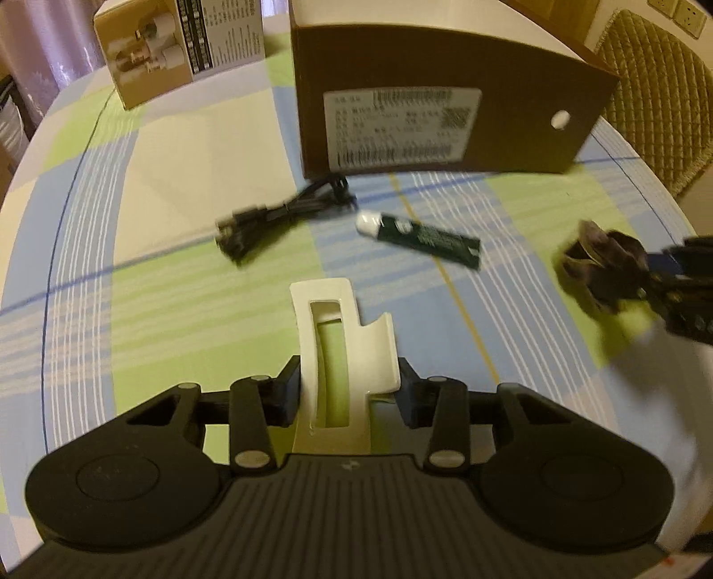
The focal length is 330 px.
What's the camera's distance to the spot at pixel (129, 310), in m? 0.181 m
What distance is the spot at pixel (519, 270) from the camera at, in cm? 20.6 cm
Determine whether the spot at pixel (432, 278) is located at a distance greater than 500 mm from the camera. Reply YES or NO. NO
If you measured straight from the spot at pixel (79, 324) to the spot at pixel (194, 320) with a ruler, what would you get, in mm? 96 mm
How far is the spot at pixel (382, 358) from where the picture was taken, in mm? 151 mm
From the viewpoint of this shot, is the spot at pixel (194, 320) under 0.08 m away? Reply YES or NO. NO
